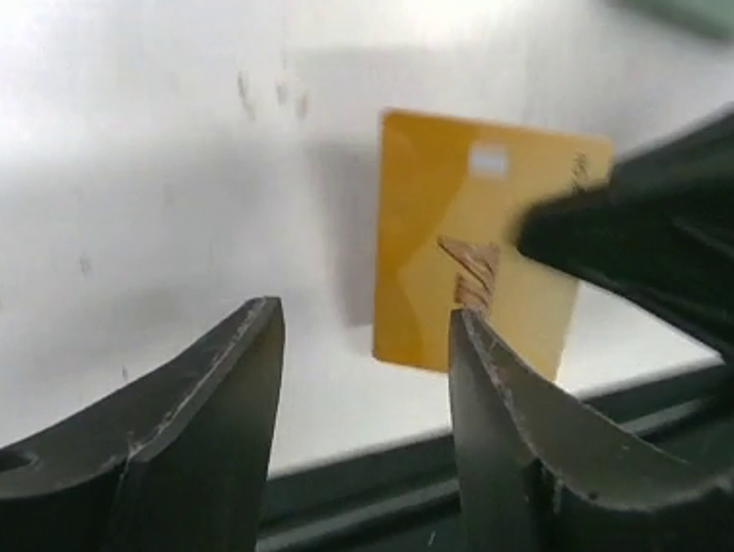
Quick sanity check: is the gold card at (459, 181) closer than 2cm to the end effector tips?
no
